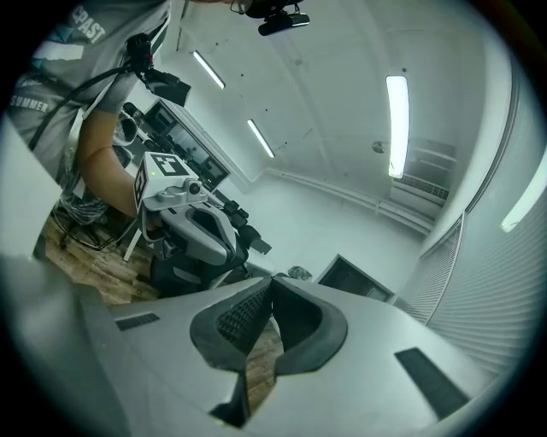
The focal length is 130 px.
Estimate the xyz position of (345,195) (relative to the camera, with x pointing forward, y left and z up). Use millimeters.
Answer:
(2423, -1465, 379)

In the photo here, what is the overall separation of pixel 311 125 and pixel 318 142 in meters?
0.44

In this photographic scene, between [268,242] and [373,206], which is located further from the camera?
[268,242]

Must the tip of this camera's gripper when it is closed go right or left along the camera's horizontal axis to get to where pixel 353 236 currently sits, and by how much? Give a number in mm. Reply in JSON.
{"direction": "right", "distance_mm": 1512}

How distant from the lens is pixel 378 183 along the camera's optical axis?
7.112 feet

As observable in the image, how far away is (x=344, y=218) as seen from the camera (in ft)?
8.14

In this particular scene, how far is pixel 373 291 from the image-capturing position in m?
1.67

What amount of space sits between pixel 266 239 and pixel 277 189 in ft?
5.76

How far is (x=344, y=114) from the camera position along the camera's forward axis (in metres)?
1.83

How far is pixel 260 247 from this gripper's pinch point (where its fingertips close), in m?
2.57

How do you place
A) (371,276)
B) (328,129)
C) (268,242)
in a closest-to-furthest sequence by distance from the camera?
(371,276)
(328,129)
(268,242)

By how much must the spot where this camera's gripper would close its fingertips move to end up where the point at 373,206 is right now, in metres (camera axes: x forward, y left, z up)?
(1.852, -1.762, 0.170)

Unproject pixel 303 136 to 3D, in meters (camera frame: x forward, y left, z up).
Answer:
(2.848, -0.735, 1.873)

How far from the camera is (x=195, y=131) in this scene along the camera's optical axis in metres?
3.50

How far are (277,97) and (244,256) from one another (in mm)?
3353

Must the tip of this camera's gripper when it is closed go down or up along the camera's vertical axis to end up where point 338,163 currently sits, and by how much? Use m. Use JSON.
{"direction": "up", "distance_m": 1.199}

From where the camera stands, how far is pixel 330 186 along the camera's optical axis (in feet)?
8.81

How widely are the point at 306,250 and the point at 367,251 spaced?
1.21 m

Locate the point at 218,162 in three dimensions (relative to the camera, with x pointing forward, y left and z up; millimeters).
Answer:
(4319, 2010, 1858)

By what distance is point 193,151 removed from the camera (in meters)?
3.89

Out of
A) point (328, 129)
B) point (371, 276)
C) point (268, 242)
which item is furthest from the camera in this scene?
point (268, 242)

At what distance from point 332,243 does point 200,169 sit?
4.70 m

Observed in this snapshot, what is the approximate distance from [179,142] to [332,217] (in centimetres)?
522.0

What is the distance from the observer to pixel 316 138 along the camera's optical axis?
264.2 cm

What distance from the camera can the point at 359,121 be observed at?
5.681 feet

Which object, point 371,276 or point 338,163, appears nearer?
point 371,276

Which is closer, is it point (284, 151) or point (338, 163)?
point (338, 163)
